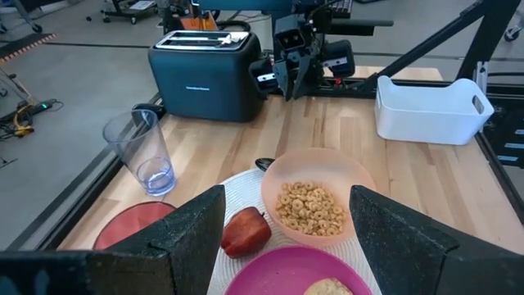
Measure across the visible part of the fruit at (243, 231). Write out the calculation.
True size: about 5.8 cm
Opposite edges: (234, 215), (254, 252)
Size in the image = sqrt((254 - 234)^2 + (252 - 215)^2) = 42 px
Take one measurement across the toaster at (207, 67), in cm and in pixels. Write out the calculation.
True size: about 19.6 cm
Opposite edges: (206, 118), (208, 31)
Size in the image = sqrt((208 - 206)^2 + (118 - 31)^2) = 87 px
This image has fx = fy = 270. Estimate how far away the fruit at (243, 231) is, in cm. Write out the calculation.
Distance from the camera = focal length * true size / size in the image = 270 * 5.8 / 42 = 37.3 cm
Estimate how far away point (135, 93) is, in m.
2.58
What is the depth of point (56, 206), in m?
1.60
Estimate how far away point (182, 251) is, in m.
0.07
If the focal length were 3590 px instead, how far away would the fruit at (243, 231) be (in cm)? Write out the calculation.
Distance from the camera = focal length * true size / size in the image = 3590 * 5.8 / 42 = 495.8 cm
